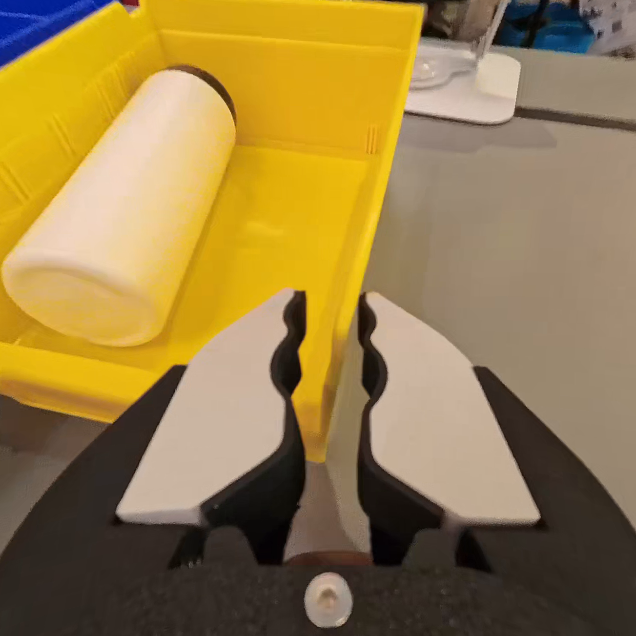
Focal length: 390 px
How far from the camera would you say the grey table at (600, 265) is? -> About 0.260 m.
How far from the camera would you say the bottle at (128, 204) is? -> About 0.205 m.
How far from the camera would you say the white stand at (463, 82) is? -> About 0.424 m.
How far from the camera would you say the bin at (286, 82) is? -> About 0.307 m.
